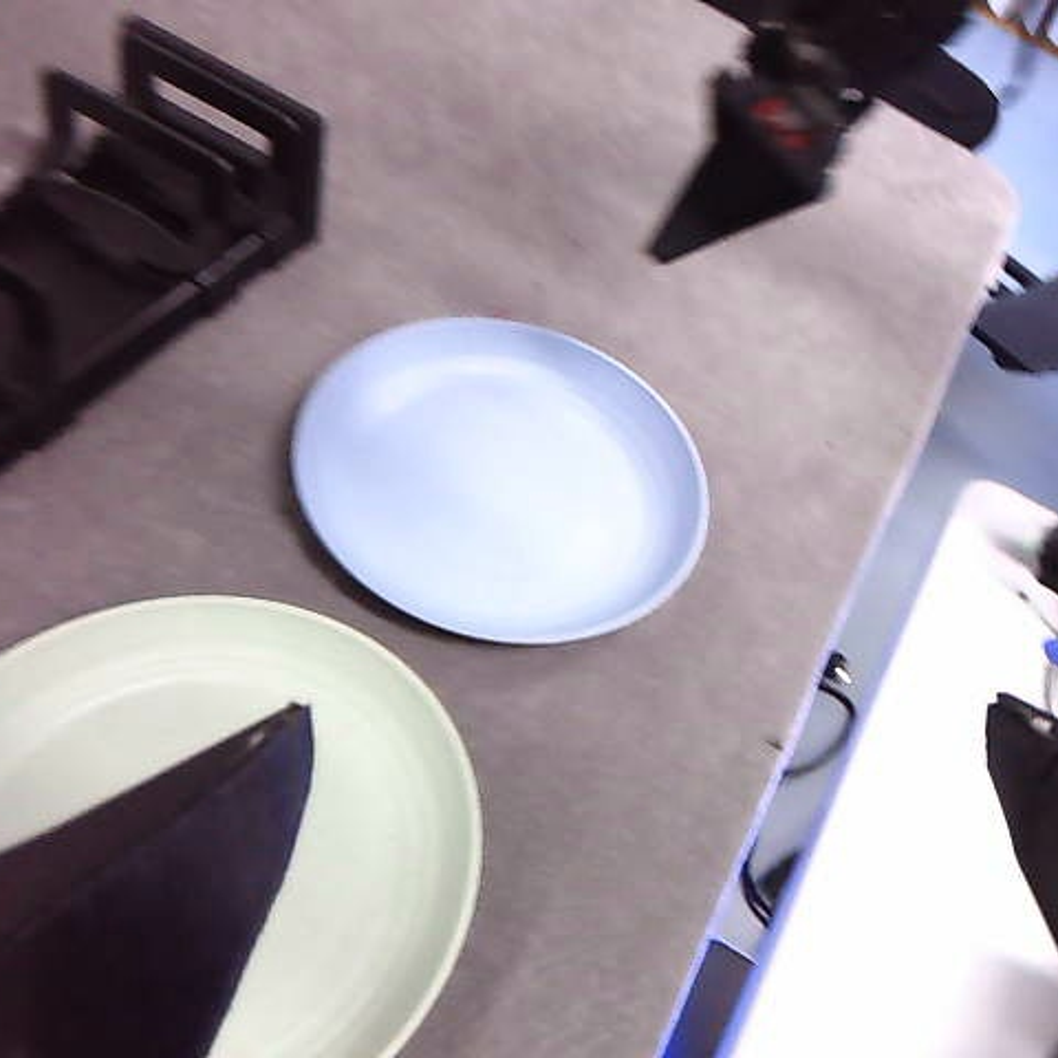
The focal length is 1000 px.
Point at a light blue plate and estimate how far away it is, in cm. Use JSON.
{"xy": [494, 474], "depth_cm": 50.8}
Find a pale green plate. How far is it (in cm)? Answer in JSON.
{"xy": [102, 699], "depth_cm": 38.3}
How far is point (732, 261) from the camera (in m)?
0.674
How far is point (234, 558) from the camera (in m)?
0.443
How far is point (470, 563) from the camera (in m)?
0.474
